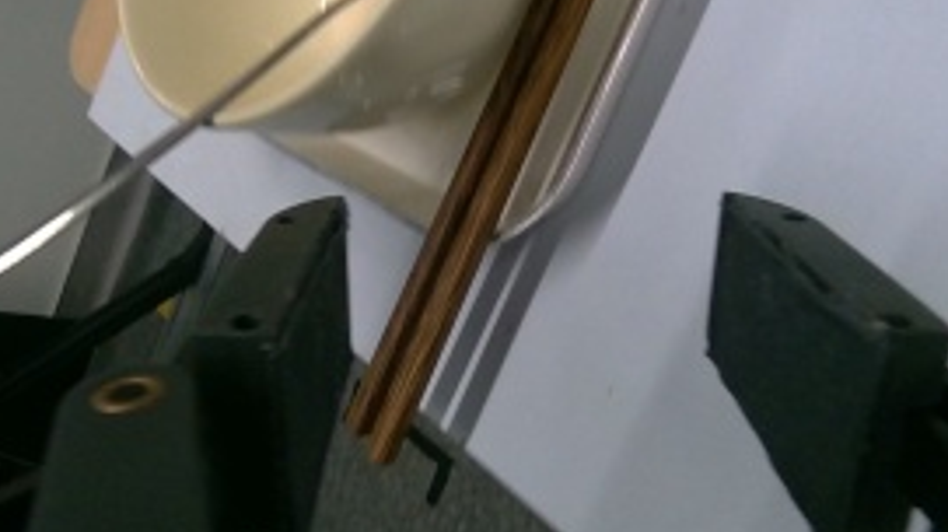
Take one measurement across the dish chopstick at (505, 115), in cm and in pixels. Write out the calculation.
Physical span ≈ 1.4 cm
Edge pixels: (483, 106), (538, 130)
Span in the image = √((538 - 483)² + (130 - 106)²) = 60 px
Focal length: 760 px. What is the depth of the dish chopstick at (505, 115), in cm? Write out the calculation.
Distance from the camera = focal length × physical span / span in the image = 760 × 1.4 / 60 = 17.7 cm
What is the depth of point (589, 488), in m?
0.170
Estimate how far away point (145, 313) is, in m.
1.265
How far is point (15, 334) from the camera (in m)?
1.179
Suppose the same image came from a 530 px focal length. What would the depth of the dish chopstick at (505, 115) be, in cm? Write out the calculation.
Distance from the camera = focal length × physical span / span in the image = 530 × 1.4 / 60 = 12.4 cm
